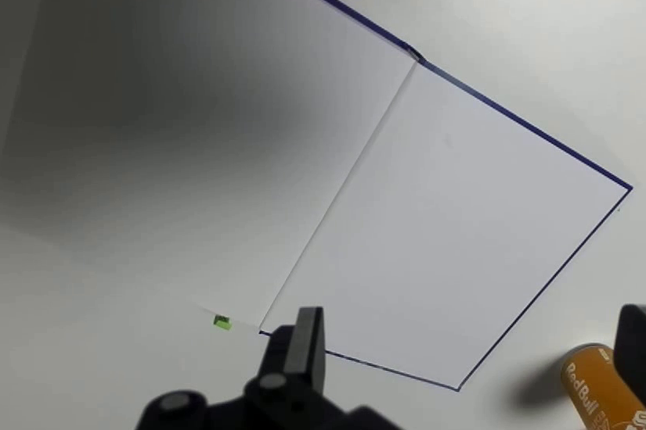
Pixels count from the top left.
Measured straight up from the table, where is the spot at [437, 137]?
roughly 0.000 m
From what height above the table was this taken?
roughly 0.372 m
